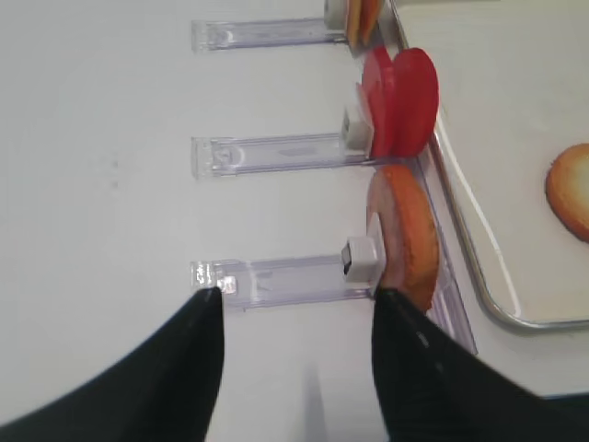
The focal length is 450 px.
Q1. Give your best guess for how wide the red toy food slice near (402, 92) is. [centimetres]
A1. 5.2 cm

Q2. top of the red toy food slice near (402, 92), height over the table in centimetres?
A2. 8.1 cm

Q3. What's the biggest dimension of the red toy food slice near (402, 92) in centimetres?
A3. 7.8 cm

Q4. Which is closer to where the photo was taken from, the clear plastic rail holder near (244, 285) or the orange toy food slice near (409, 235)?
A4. The orange toy food slice

